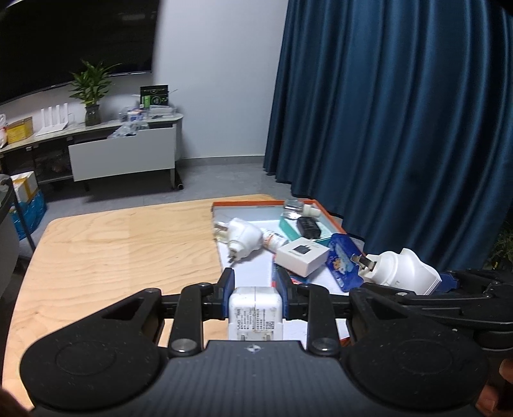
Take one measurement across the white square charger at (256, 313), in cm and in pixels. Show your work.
True size ≈ 2.5 cm
Edges: (228, 313), (282, 313)
Size in the image = 282 - 228 = 54 px
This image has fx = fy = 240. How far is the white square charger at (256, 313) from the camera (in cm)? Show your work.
Depth = focal length × true size / size in the image = 240 × 2.5 / 54 = 11.1 cm
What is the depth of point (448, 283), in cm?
14.7
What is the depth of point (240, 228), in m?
0.38
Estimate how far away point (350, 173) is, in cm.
113.1
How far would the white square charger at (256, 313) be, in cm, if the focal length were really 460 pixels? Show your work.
Depth = focal length × true size / size in the image = 460 × 2.5 / 54 = 21.3 cm
